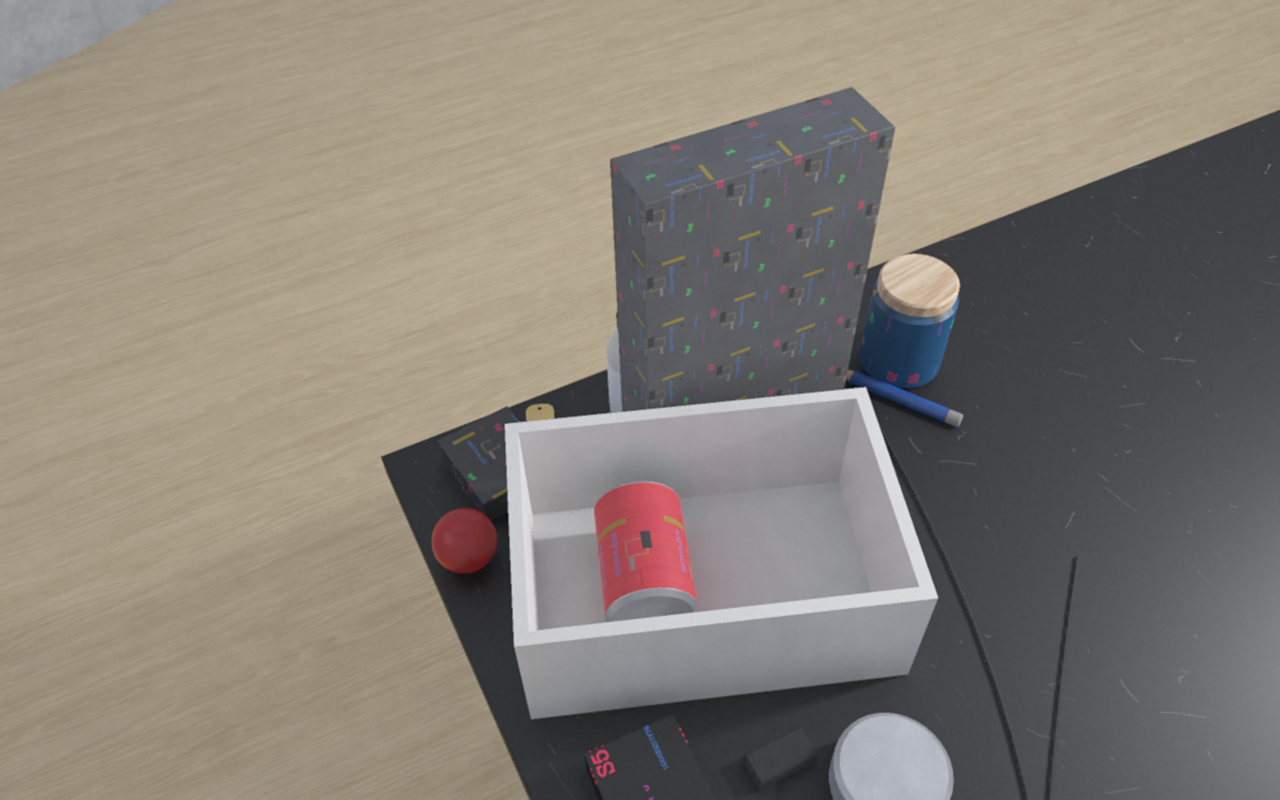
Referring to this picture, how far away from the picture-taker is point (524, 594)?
0.748 metres

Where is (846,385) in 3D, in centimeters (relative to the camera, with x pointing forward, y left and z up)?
(103.0, -20.4, 1.4)

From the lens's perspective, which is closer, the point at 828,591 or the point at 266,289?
the point at 828,591

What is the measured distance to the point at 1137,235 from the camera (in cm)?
116.7

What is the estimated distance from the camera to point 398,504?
185.7cm

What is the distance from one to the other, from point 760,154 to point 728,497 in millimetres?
330

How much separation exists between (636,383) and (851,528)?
9.10 inches

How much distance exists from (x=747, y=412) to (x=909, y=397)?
222mm

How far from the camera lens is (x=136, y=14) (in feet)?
9.672

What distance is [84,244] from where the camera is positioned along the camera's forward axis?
7.650 feet

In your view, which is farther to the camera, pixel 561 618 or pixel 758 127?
pixel 561 618

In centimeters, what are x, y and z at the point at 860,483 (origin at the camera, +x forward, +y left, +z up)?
(87.7, -18.5, -7.0)

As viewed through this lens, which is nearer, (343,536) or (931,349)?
(931,349)

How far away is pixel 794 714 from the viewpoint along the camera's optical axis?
0.811 meters

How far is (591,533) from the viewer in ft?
3.016

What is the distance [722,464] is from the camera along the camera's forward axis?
0.910 metres

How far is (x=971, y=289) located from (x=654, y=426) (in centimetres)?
45.0

